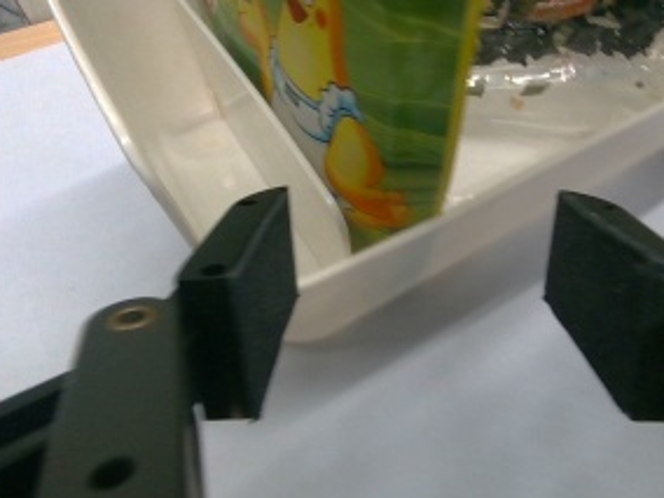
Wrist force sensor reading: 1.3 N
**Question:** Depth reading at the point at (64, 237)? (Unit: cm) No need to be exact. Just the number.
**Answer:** 21

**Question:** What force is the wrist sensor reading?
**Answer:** The wrist force sensor reads 1.3 N.

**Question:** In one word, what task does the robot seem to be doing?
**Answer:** Grasping

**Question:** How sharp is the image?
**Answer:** Slightly blurry and grainy

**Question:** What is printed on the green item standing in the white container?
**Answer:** A yellow cartoon character

